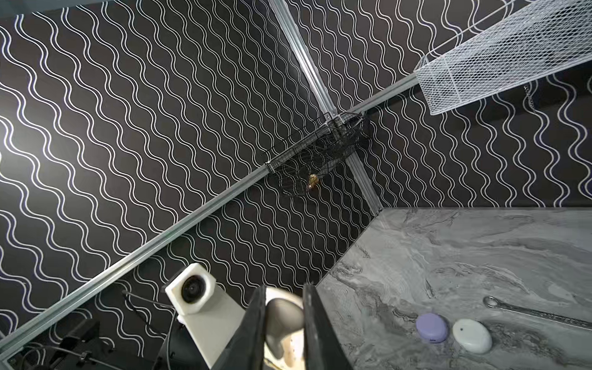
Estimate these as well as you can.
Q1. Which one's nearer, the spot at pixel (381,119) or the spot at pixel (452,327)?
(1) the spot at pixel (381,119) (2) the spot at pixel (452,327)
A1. 2

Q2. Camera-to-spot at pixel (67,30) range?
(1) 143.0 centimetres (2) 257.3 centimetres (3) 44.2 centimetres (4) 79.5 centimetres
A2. 3

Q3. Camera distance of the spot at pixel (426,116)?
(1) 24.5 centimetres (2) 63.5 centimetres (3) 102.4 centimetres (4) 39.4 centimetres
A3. 2

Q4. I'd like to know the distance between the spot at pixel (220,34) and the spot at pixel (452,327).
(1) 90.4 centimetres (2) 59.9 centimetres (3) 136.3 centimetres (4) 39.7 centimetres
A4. 1

